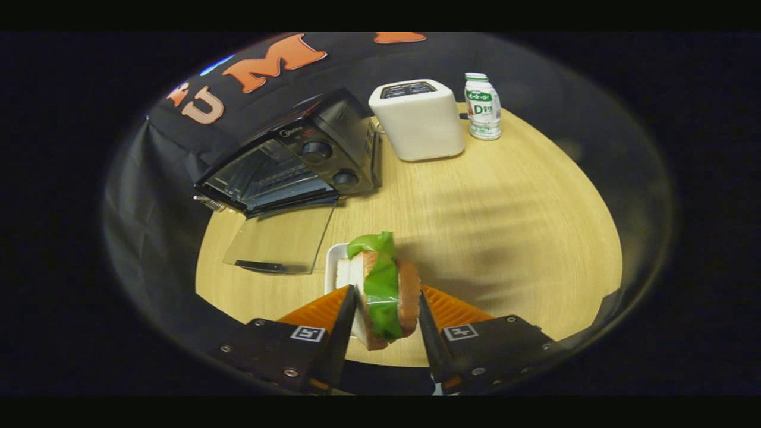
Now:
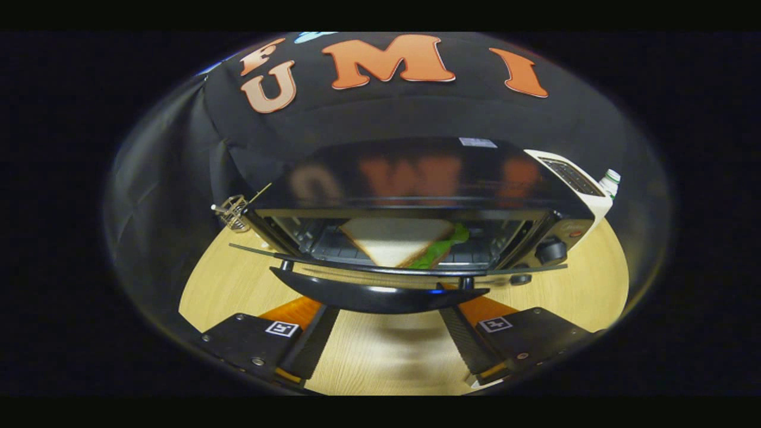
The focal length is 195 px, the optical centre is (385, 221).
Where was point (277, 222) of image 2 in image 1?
[212, 186]
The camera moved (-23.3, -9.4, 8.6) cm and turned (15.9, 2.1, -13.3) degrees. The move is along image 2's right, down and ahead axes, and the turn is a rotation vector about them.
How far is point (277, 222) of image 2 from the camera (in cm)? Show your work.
Match in image 1: (212, 186)
Lens distortion: too large to triangulate
Depth by eye ≈ 22.1 cm
